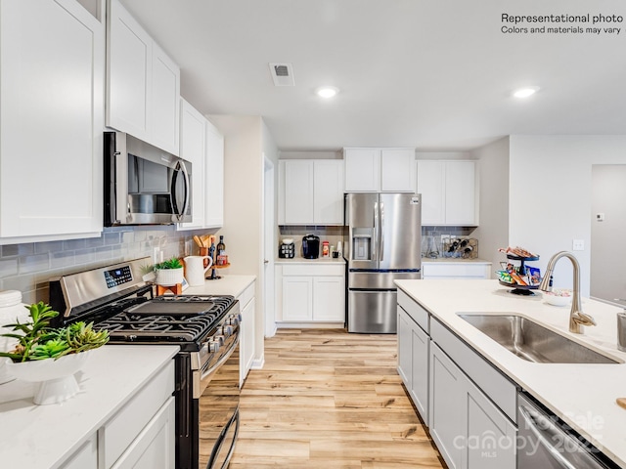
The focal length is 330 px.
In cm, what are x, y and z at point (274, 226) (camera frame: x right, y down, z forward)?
(-50, -11, 423)

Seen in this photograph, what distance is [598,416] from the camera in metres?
0.85

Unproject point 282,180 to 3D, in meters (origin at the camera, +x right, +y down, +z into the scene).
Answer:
(-0.42, -0.74, 4.43)

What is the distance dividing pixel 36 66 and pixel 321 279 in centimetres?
349

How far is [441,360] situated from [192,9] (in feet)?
7.24

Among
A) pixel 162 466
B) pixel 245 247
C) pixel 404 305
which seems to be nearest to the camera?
pixel 162 466

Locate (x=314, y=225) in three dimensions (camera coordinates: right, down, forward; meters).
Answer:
(0.02, -0.13, 4.55)

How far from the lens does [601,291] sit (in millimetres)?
3996

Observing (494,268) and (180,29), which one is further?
(494,268)

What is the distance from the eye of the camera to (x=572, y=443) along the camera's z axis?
873 millimetres

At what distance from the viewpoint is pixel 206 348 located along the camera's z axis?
4.79 feet

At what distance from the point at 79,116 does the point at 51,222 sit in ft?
1.37

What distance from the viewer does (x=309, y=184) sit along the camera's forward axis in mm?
4418

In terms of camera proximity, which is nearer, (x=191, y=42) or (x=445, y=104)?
(x=191, y=42)

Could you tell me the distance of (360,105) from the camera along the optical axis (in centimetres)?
282

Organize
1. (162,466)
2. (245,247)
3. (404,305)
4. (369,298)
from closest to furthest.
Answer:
(162,466) < (404,305) < (245,247) < (369,298)

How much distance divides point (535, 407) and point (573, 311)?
700 millimetres

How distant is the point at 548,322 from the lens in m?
1.64

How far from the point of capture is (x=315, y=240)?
4375 millimetres

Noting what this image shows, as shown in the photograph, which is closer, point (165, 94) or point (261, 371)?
point (165, 94)

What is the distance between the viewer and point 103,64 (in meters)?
1.36

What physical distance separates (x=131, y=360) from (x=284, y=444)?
4.32ft

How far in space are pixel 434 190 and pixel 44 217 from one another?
14.0ft
